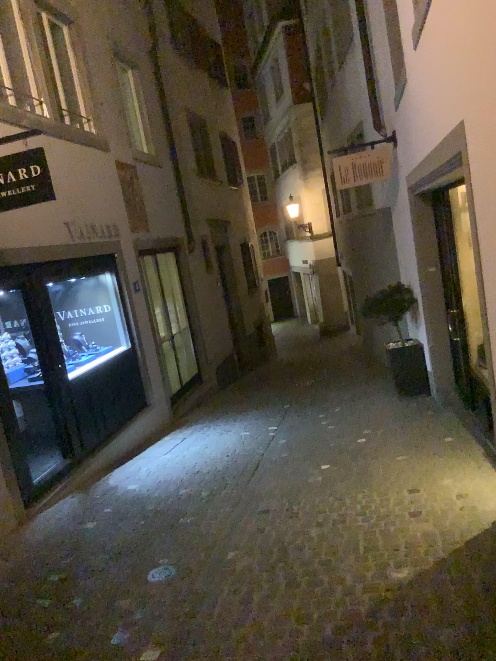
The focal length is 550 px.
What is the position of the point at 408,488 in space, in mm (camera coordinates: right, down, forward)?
(1161, 1186, 3959)

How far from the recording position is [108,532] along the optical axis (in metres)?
4.03

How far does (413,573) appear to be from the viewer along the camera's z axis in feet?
9.24

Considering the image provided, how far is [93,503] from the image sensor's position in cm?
469

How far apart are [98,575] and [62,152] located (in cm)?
312

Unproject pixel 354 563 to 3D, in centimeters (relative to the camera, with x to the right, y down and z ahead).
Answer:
(59, 133, 304)

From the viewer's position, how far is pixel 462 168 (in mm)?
2996

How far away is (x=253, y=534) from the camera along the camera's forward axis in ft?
12.1

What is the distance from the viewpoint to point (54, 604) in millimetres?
3088

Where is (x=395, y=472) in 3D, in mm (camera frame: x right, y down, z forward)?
(1162, 1168, 4305)

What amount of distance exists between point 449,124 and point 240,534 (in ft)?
9.32

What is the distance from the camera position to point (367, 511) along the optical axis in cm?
372

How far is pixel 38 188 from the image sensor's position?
4117 millimetres

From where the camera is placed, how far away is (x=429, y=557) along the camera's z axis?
2.94m

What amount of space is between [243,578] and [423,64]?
3.33 meters
